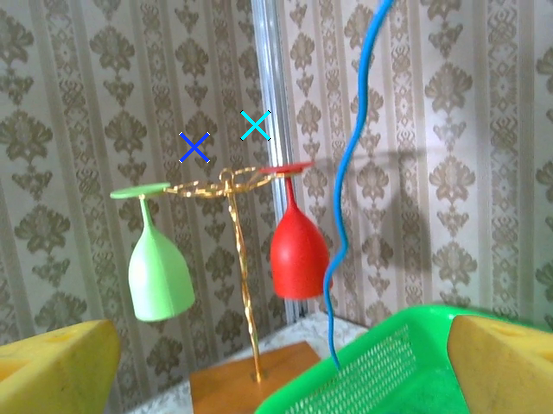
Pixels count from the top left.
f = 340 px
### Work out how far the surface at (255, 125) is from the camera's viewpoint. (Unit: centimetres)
73.2 cm.

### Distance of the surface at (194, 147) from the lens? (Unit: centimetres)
64.3 cm.

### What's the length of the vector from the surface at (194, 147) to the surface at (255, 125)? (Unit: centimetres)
15.5 cm.

